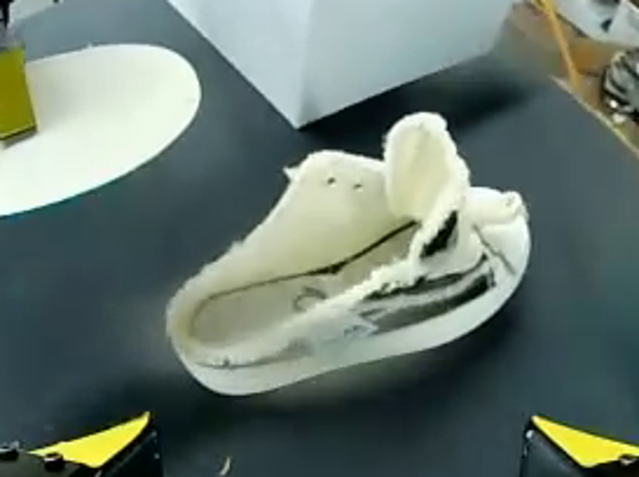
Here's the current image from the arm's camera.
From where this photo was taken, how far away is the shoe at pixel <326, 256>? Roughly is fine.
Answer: approx. 13 in
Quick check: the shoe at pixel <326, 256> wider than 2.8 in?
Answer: yes
